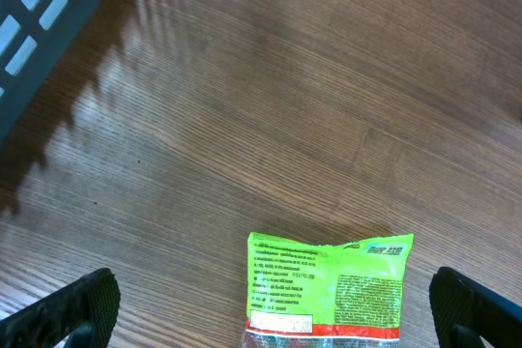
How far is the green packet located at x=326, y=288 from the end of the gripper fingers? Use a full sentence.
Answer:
The gap from the gripper tips to the green packet located at x=326, y=288 is around 16 cm.
